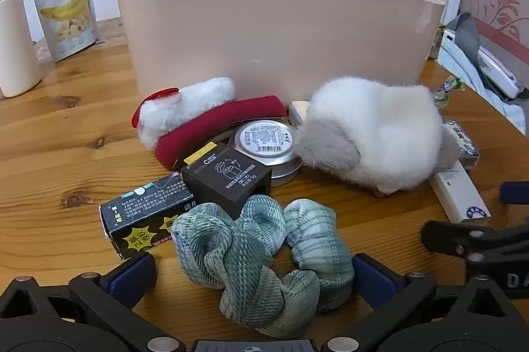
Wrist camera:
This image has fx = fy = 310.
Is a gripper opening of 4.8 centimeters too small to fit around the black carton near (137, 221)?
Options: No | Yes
No
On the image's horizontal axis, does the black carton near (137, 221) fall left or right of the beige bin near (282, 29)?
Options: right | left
left
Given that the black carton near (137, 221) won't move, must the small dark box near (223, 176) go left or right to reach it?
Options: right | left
left
